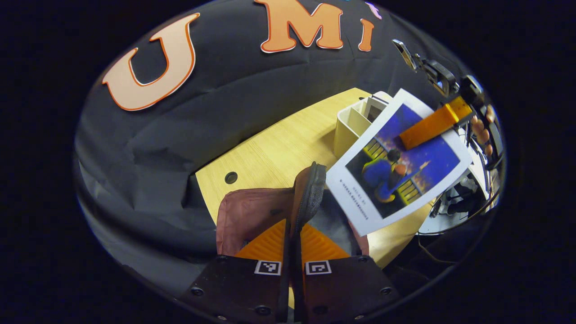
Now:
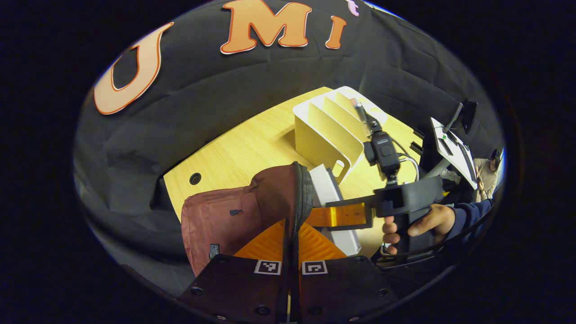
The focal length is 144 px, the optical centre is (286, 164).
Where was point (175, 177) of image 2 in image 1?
[208, 176]
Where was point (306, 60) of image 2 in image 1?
[341, 62]
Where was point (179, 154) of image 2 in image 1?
[213, 152]
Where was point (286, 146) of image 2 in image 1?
[324, 149]
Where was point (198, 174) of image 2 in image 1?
[234, 173]
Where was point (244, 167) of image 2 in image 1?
[282, 167]
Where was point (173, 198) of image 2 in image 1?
[206, 196]
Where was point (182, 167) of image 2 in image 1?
[216, 166]
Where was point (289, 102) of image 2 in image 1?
[323, 102]
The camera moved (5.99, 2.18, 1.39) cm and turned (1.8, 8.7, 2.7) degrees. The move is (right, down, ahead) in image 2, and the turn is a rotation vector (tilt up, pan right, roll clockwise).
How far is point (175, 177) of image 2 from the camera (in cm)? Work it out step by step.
In image 1: (208, 176)
Lens distortion: too large to triangulate
Depth by eye ≈ 46.6 cm
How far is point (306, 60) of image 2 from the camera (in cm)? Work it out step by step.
In image 1: (341, 62)
Lens distortion: too large to triangulate
Depth by eye ≈ 49.1 cm
